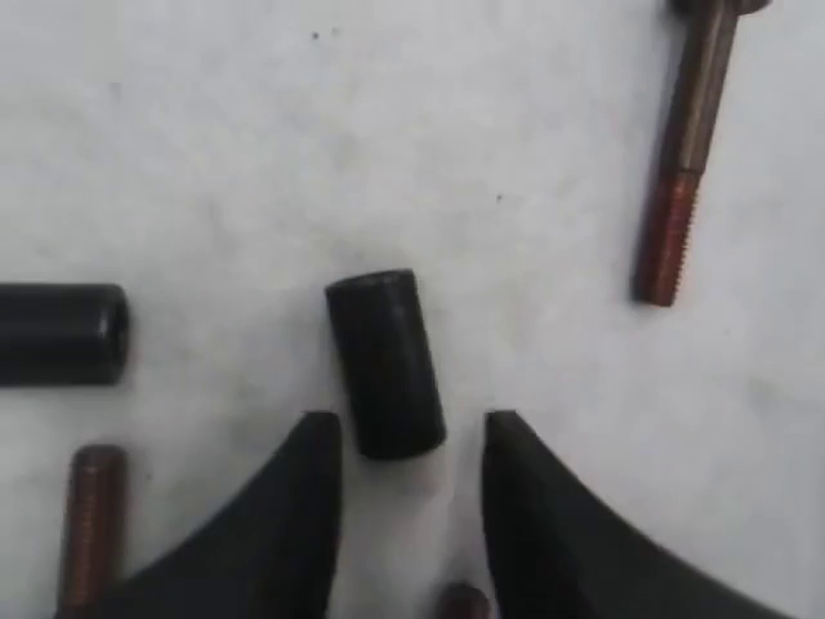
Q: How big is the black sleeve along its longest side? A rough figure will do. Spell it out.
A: Thirty-six millimetres.
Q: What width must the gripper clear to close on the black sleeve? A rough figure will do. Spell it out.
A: Seventeen millimetres.
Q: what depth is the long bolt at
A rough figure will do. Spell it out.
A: One hundred thirty-eight millimetres.
